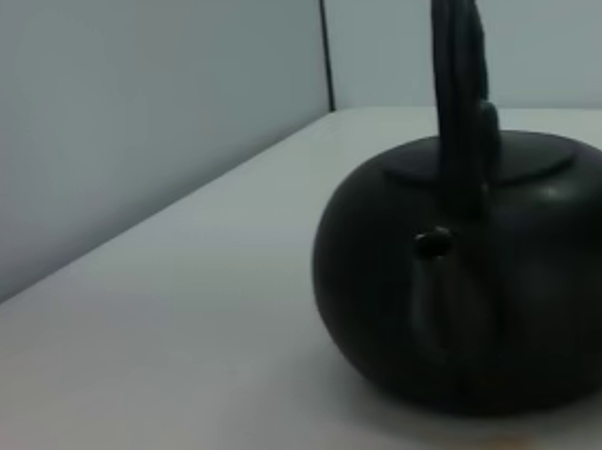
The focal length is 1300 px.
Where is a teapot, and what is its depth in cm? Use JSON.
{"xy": [494, 271], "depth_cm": 43.9}
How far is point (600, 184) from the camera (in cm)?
46.7
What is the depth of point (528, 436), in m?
0.459
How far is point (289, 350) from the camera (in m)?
0.557
